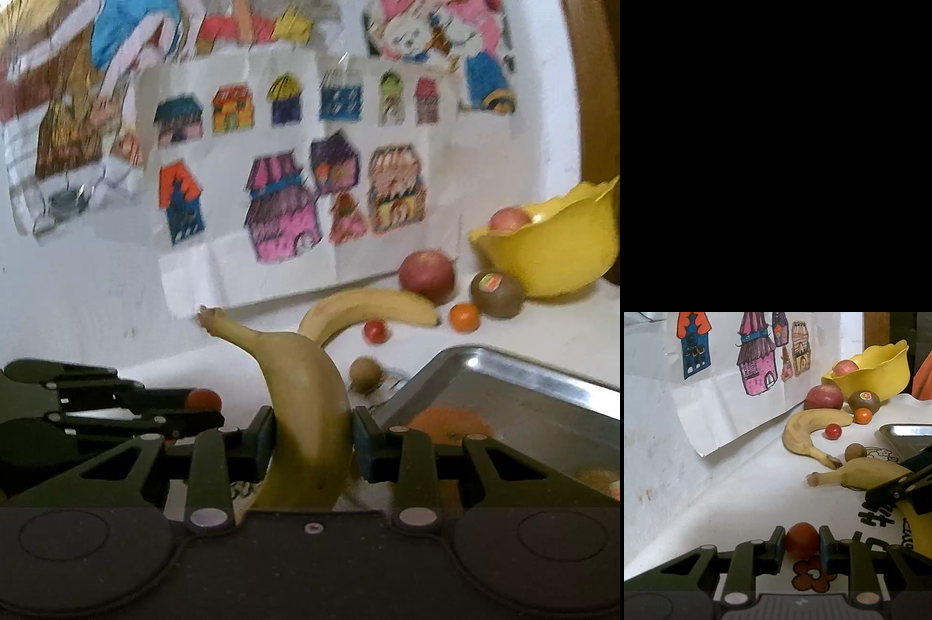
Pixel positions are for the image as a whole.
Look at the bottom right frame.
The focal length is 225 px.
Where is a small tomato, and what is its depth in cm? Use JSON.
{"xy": [801, 539], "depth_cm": 13.9}
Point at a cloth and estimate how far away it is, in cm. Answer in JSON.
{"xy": [745, 498], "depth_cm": 21.4}
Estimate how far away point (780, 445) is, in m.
0.308
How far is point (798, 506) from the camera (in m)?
0.208
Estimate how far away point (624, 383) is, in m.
0.115
